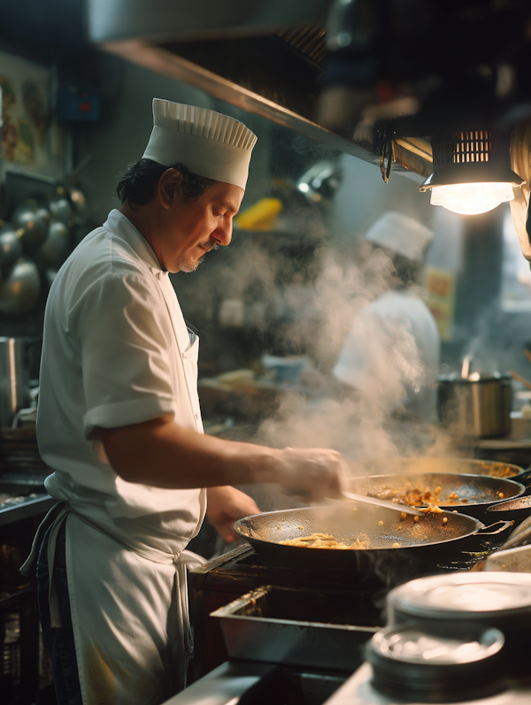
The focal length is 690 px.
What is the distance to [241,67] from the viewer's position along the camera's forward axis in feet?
4.63

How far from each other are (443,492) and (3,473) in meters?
2.30

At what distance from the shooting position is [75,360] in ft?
5.98

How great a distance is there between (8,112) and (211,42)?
4.52 m

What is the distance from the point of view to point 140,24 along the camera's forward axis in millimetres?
1095

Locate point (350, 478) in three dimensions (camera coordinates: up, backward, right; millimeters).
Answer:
(-478, -2592, 319)

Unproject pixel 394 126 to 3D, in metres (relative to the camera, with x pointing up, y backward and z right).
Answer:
(0.71, -2.15, 0.40)

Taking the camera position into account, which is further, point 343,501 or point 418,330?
point 418,330

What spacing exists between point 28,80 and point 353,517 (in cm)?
468

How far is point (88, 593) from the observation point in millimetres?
1828

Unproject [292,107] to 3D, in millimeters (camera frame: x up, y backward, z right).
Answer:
(590, -1651, 65)

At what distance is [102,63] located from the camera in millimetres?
6109

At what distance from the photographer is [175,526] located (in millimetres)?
1914

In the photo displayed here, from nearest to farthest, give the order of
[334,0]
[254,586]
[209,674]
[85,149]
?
[334,0], [209,674], [254,586], [85,149]

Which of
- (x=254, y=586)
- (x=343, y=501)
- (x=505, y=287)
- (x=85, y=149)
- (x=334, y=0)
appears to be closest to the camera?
(x=334, y=0)

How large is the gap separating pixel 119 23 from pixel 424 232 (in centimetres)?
400

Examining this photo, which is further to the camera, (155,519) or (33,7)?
(33,7)

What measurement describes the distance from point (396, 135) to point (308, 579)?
1403 mm

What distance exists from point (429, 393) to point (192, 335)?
2.66m

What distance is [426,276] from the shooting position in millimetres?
8438

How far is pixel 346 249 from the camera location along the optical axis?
7.83 m

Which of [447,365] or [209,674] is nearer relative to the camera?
[209,674]

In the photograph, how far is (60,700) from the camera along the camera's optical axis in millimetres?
1889
